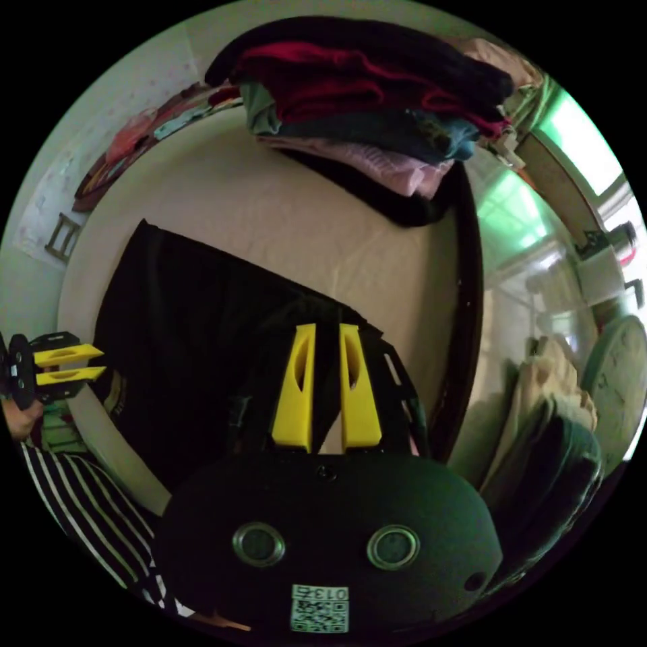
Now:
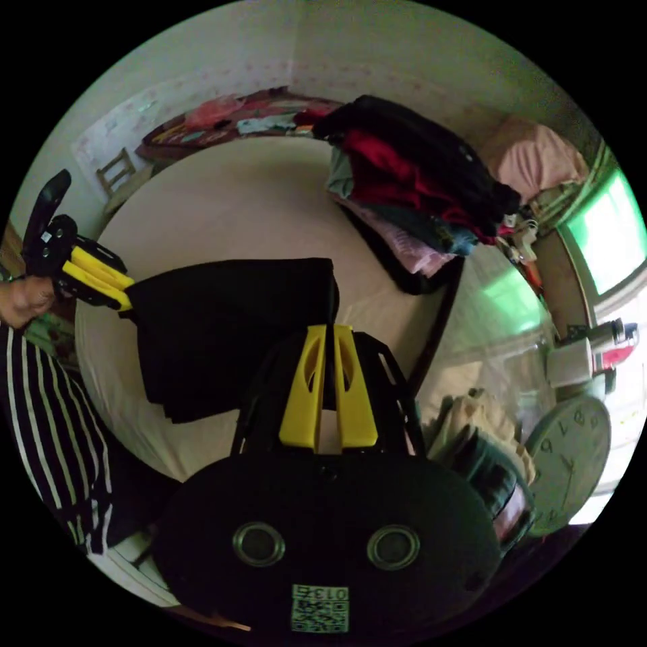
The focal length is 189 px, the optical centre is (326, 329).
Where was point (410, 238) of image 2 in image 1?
[387, 154]
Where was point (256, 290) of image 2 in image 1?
[200, 297]
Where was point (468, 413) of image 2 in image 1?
[540, 381]
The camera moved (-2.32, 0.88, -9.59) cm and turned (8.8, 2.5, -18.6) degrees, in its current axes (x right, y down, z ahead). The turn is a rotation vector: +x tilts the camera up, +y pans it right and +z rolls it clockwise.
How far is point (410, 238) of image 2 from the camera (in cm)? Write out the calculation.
Same point in image 1: (387, 154)
Lens distortion: too large to triangulate
Depth by eye ~ 28.9 cm
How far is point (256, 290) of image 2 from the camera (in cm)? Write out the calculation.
Same point in image 1: (200, 297)
Lens distortion: too large to triangulate
Depth by eye ~ 27.2 cm
